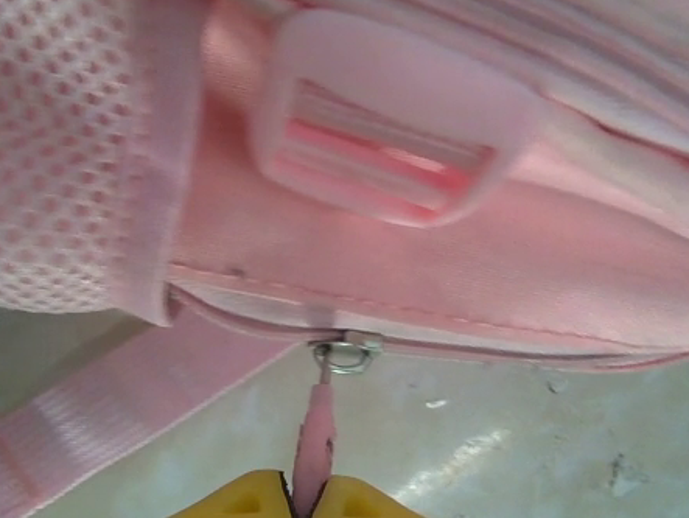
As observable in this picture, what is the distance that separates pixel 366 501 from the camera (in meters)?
0.078

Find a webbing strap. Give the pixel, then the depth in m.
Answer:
(104,417), 0.162 m

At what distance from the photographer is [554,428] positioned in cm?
21.0

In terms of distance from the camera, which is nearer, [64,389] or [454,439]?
[64,389]

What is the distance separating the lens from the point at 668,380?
0.751ft

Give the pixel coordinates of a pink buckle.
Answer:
(392,122)

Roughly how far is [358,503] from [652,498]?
0.186 metres

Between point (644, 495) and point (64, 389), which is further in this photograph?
point (644, 495)

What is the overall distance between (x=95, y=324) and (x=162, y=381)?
24mm

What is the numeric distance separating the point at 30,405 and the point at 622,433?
19.4cm

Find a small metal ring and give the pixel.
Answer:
(346, 358)

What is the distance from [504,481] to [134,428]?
0.393 ft

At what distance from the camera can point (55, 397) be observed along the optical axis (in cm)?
15.8

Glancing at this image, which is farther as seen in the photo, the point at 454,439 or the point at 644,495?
the point at 644,495

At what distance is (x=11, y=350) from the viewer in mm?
156

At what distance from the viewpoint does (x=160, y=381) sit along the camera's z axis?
0.168 meters

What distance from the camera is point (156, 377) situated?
0.168 meters

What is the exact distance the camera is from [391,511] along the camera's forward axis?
2.99 inches

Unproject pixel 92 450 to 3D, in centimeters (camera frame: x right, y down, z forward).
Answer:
(-6.9, 5.2, 15.9)

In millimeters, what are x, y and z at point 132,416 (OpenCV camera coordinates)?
(-59, 44, 164)
